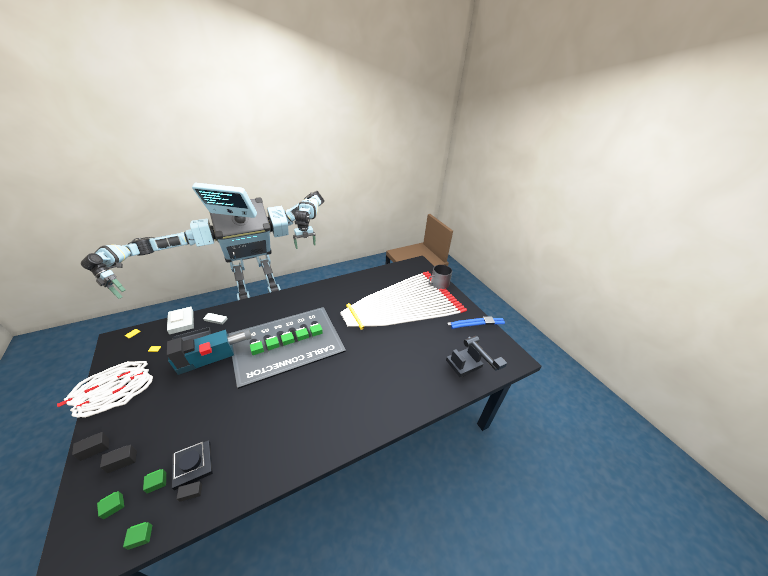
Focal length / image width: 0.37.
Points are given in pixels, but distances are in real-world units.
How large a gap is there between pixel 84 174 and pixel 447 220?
3.310 metres

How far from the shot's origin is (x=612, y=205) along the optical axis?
2.123 m

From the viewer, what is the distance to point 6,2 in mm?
1649

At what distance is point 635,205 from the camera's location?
2.003 m

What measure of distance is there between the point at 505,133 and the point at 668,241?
1.531 metres

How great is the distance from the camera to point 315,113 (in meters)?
2.631

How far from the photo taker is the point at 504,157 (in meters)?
2.816

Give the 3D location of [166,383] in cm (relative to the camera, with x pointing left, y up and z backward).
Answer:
(103.7, -45.5, -147.3)

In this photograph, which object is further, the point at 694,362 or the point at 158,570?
the point at 694,362

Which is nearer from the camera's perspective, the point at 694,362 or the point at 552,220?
the point at 694,362

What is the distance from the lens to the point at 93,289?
103.63 inches

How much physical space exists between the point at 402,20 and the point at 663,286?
2.781 m

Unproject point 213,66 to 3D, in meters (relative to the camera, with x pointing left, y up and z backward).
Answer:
(1.196, 1.554, -2.167)

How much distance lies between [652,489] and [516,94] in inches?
116.92

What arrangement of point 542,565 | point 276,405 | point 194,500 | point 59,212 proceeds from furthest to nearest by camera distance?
point 59,212 > point 542,565 > point 276,405 > point 194,500

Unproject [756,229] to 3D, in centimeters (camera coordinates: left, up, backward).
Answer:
(-188.6, 29.6, -156.4)

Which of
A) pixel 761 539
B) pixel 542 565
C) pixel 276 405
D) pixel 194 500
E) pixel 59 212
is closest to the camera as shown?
pixel 194 500

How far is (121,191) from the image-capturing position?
2335 mm

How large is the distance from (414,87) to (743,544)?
3886 mm

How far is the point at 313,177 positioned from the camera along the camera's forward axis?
115.66 inches

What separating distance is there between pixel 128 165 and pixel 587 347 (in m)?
3.825

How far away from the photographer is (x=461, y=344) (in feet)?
5.791

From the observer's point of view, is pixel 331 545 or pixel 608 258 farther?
pixel 608 258
